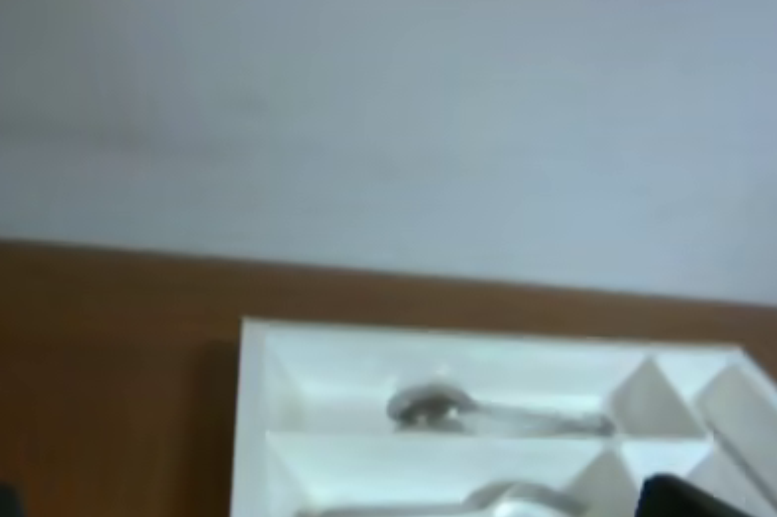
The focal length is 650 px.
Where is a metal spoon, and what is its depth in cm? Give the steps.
Location: (433, 409)
Opposite edges: (389, 403), (609, 418)
Size in pixels = √((609 − 389)² + (418 − 403)²) = 221 px
Physical size ≈ 19.0 cm
Depth = focal length × physical size ÷ size in pixels = 650 × 19.0 ÷ 221 = 55.9 cm
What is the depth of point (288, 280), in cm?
67.0
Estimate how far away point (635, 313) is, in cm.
69.7
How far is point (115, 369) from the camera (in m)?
0.517
